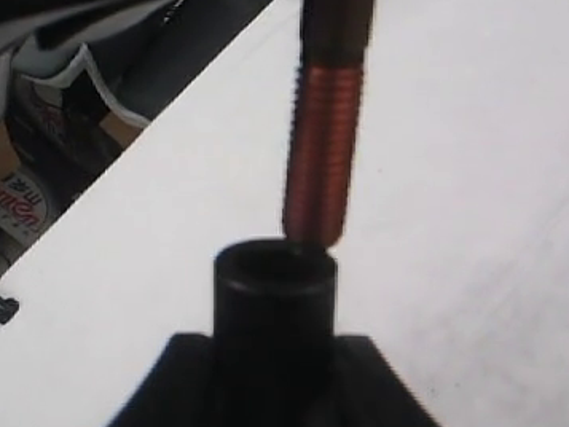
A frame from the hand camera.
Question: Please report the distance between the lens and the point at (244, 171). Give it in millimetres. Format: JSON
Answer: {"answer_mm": 606}

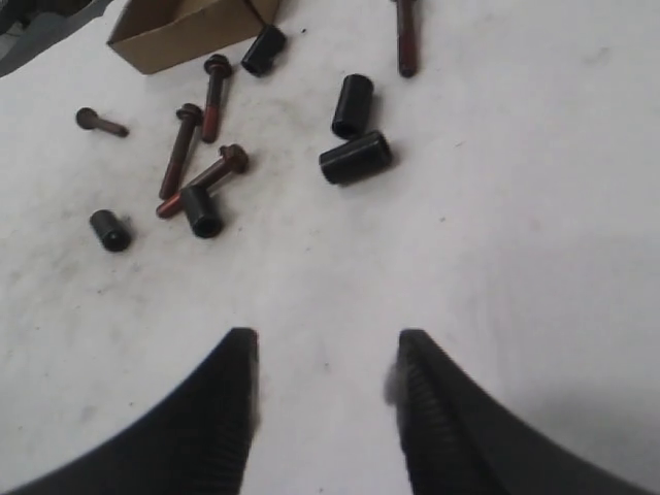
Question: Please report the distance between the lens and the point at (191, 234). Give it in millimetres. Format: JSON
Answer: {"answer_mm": 294}

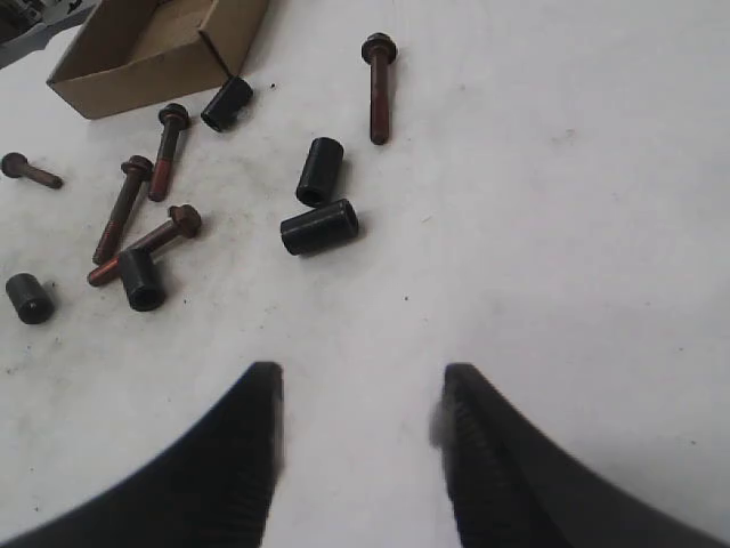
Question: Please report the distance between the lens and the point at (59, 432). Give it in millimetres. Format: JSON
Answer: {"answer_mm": 257}

